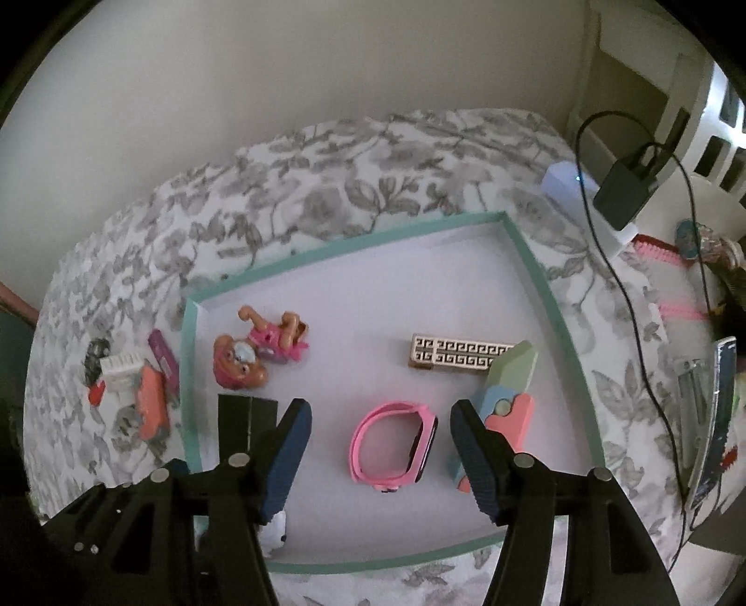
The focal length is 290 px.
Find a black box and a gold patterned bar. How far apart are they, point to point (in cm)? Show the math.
Black box: at (245, 420), depth: about 16.2 cm
Gold patterned bar: at (459, 357), depth: about 18.4 cm
Offset in the image plane: about 14.3 cm
Depth offset = 18.4 - 16.2 = 2.2 cm
Straight-line distance = sqrt(offset in the image plane^2 + depth offset^2) = sqrt(14.3^2 + 2.2^2) = 14.5 cm
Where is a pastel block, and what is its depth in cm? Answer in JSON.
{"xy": [506, 401], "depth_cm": 15.9}
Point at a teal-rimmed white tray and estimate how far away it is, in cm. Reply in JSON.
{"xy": [541, 285], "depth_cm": 18.9}
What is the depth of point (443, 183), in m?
0.264
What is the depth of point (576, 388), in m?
0.164
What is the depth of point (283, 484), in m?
0.077
